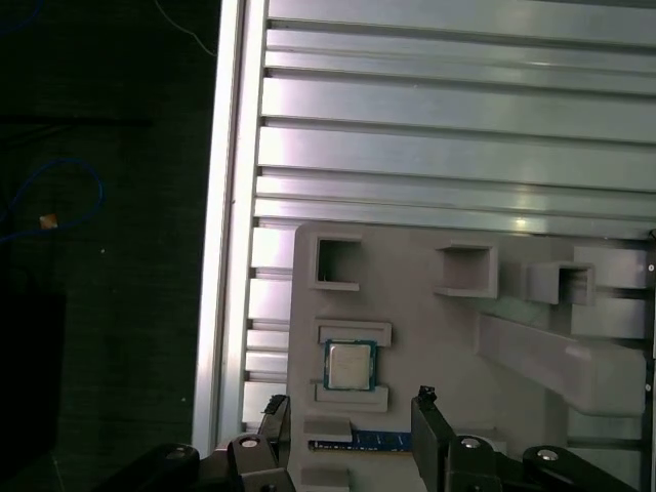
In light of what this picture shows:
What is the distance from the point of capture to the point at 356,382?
296 mm

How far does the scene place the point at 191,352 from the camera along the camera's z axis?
1.160 meters

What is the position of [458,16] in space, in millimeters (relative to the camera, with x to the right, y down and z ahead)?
(107, -190, 326)

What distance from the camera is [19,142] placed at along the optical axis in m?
1.169

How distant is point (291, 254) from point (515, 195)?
0.604ft

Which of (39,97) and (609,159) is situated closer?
(609,159)

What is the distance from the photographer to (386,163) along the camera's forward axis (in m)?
0.323

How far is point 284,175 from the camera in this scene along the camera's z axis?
323 mm

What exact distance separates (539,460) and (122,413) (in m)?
1.287

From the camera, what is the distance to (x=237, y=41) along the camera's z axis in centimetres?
32.2

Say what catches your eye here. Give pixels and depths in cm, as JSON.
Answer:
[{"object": "tray", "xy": [429, 339], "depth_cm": 31.1}, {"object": "memory stick", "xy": [360, 443], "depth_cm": 29.0}, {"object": "cpu", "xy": [349, 366], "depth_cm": 29.6}]

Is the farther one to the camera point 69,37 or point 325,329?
point 69,37

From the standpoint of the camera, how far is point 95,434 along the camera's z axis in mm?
1145

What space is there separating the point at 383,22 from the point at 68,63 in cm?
123.7

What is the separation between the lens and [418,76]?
0.326 m

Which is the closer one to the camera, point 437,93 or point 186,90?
point 437,93

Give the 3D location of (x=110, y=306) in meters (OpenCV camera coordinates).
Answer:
(-0.621, 0.159, 1.159)

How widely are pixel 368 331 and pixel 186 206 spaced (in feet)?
3.259
